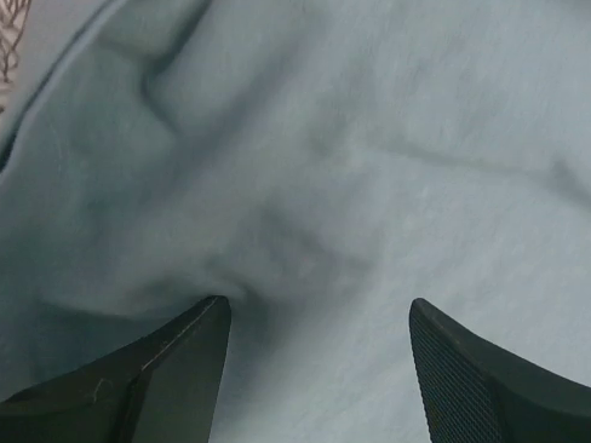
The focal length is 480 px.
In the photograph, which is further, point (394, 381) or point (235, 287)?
point (394, 381)

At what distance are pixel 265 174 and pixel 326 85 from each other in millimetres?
29

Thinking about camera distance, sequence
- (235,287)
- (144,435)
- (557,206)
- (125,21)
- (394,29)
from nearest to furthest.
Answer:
(144,435), (125,21), (394,29), (235,287), (557,206)

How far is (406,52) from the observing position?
0.133 meters

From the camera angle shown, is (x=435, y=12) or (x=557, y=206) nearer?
(x=435, y=12)

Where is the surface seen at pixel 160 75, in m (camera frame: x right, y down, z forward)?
(-0.032, -0.035, 0.118)

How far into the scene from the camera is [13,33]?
10.5 cm

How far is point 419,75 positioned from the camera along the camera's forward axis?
0.450 feet

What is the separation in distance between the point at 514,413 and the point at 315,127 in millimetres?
92

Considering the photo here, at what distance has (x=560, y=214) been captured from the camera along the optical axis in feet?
0.612

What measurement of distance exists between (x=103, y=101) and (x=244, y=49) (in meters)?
0.036

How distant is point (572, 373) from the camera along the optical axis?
0.241 metres

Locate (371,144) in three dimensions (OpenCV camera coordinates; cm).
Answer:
(2.3, -2.3, 14.4)

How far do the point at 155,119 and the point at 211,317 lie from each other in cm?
5.4

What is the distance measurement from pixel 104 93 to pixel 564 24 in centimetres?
13.9

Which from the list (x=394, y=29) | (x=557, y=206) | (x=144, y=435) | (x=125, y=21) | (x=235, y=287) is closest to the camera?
(x=144, y=435)

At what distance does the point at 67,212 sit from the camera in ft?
0.396

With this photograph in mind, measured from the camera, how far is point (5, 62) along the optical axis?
0.350 feet

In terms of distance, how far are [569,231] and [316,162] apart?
0.403ft

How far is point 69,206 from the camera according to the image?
12.1cm

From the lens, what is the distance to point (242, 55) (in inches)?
4.73

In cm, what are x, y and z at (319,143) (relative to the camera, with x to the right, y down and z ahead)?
(0.7, -2.2, 13.8)

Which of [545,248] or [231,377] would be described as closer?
[231,377]
